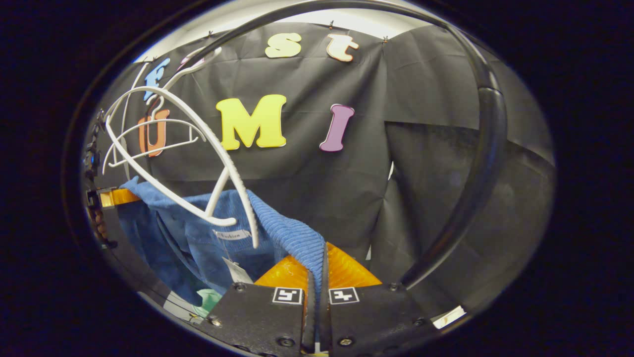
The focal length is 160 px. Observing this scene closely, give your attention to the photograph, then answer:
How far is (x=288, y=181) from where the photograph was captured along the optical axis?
0.830 meters

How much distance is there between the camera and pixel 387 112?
0.717 meters

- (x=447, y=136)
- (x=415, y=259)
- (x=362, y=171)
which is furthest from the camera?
(x=362, y=171)

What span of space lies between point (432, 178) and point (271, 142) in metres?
0.743

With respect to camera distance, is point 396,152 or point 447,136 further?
point 396,152

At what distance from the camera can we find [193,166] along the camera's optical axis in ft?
2.111

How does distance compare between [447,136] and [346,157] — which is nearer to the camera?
[447,136]

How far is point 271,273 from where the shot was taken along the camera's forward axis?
0.086 meters

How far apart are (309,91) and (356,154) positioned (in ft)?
1.434

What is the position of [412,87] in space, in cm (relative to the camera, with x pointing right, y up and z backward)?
(41.9, 48.0, -48.4)

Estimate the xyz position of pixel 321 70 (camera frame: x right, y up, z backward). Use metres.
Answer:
(0.016, 0.606, -0.574)

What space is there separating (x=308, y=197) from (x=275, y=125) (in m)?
0.469

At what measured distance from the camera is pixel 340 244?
41.72 inches

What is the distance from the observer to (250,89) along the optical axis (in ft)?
1.871

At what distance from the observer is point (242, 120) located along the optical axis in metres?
0.639

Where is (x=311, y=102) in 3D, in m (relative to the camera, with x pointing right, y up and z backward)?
(-0.031, 0.428, -0.666)

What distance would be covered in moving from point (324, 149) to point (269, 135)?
28.5 cm

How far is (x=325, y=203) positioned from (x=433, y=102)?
80.5cm

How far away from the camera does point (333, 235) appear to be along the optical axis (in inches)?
40.03

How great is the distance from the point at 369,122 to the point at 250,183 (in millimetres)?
729

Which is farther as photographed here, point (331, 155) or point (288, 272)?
point (331, 155)

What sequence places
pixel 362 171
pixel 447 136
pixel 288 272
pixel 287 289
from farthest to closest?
pixel 362 171
pixel 447 136
pixel 288 272
pixel 287 289

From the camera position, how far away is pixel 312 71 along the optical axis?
1.882 ft
